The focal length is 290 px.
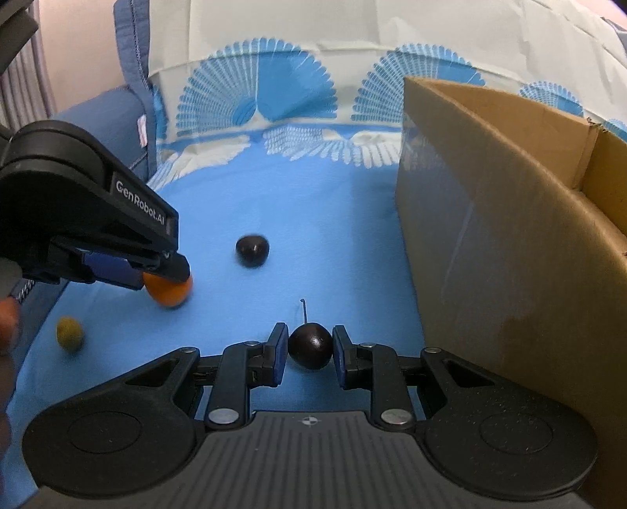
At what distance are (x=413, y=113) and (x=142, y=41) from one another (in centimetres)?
52.1

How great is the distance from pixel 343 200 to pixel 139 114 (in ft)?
1.24

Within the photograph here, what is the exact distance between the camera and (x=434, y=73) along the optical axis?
393mm

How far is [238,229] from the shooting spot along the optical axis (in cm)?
27.5

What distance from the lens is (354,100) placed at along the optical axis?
0.42 m

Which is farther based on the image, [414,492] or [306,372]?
[306,372]

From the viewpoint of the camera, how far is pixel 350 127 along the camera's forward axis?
0.45m

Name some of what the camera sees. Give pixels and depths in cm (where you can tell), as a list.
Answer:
- small yellowish fruit (69,333): 16.6 cm
- open brown box (509,219)

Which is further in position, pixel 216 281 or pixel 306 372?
pixel 216 281

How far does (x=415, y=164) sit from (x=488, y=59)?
1.407 feet

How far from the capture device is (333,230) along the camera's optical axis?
0.878 feet

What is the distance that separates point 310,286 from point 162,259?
11.0 cm

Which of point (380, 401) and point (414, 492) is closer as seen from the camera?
point (414, 492)

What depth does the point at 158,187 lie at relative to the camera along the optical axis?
384 millimetres

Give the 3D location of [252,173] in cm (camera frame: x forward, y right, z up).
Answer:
(35.7, -7.5, 11.5)

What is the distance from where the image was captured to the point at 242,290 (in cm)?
21.9

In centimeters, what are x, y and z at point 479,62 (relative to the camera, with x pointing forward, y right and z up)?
(37.3, 30.7, 36.8)

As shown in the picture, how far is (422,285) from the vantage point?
188mm
